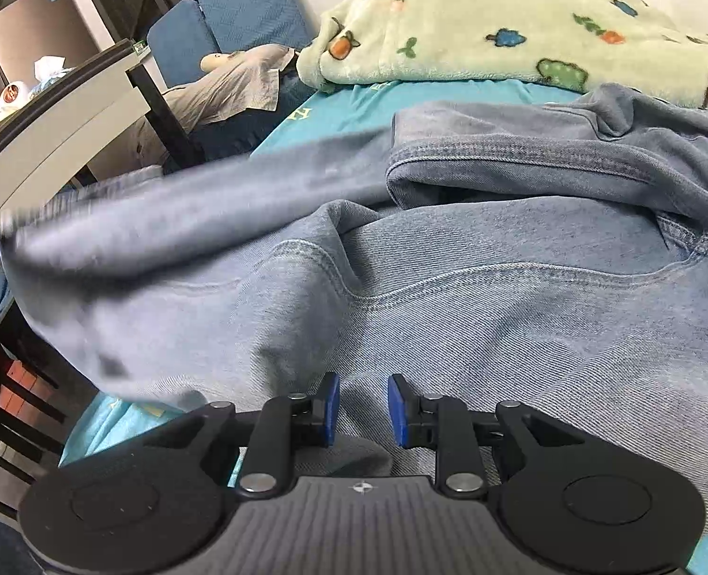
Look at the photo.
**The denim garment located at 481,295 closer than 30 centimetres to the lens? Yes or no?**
Yes.

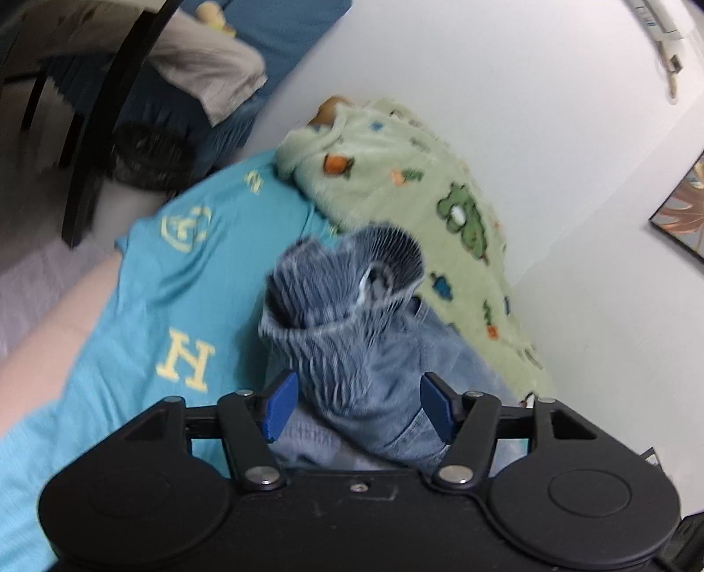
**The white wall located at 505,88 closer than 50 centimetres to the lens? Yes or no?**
No.

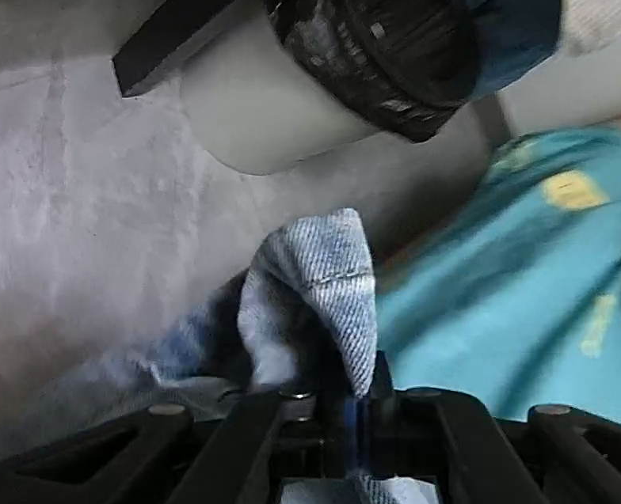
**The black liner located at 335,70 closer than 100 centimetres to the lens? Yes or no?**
Yes.

